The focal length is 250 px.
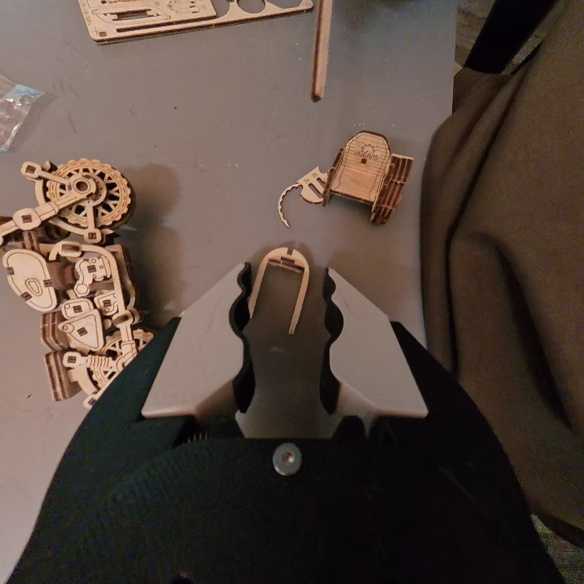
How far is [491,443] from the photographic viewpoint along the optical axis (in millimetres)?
57

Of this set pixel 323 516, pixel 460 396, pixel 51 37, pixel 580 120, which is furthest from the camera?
pixel 51 37

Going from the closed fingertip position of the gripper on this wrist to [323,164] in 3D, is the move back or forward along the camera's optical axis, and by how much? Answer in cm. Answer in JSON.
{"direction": "forward", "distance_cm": 2.4}

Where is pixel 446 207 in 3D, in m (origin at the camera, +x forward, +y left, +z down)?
(0.162, -0.102, -0.056)

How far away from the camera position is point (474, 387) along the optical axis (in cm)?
14.2

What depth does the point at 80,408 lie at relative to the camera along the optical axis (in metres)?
0.131

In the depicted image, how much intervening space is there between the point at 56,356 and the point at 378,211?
0.179 meters

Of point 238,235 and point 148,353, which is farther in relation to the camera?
point 238,235

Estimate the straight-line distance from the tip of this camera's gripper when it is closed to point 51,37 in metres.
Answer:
0.226

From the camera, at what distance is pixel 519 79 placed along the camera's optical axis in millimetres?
158

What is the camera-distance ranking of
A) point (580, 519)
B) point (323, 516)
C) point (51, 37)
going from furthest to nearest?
point (51, 37), point (580, 519), point (323, 516)

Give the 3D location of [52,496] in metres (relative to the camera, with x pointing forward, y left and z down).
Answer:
(0.050, 0.049, 0.042)

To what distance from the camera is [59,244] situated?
0.348ft

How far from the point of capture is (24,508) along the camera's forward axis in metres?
0.120

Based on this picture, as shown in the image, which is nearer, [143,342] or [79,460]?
[79,460]

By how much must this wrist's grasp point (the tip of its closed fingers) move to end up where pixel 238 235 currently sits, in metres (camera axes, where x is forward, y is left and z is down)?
(0.006, 0.035, -0.022)

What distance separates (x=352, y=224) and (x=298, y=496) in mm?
157

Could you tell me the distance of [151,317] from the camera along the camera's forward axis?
143 mm

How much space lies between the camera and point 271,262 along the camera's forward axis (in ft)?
0.491

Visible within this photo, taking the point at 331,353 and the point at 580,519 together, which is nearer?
the point at 331,353

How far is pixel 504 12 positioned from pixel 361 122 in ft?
0.780

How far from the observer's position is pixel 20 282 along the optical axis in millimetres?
106

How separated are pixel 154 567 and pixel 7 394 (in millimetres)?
156

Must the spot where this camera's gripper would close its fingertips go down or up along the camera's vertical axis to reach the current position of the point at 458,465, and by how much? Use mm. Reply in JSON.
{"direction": "down", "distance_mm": 52}

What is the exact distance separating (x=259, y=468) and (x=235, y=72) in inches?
9.37

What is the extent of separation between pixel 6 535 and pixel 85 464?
13.8cm

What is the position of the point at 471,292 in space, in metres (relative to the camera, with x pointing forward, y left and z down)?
(0.141, -0.103, 0.000)
